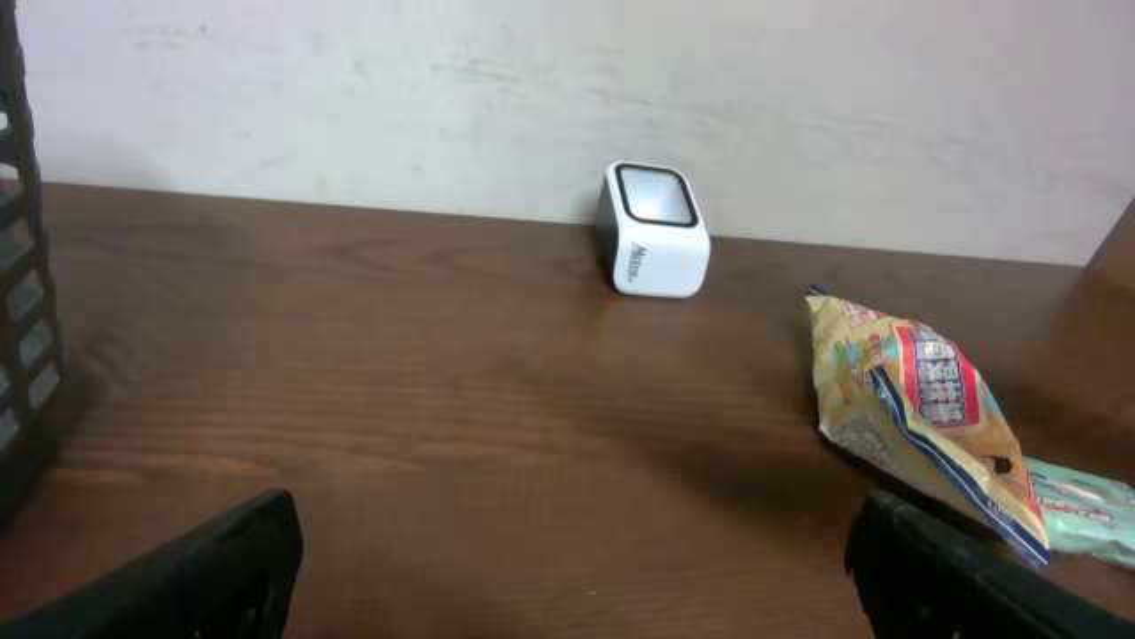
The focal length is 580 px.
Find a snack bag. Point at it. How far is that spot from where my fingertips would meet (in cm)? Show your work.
Where the fingertips would meet: pixel (566, 525), depth: about 9.5 cm
Snack bag: pixel (908, 407), depth: about 34.9 cm
Ahead = object depth - fingertip depth = 34.9 - 9.5 = 25.4 cm
Right of the fingertips: about 20.6 cm
Down from the fingertips: about 1.9 cm
Distance = sqrt(ahead^2 + right^2 + down^2) = sqrt(25.4^2 + 20.6^2 + 1.9^2) = 32.8 cm
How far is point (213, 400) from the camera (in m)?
0.33
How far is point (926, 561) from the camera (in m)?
0.07
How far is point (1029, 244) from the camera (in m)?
0.82
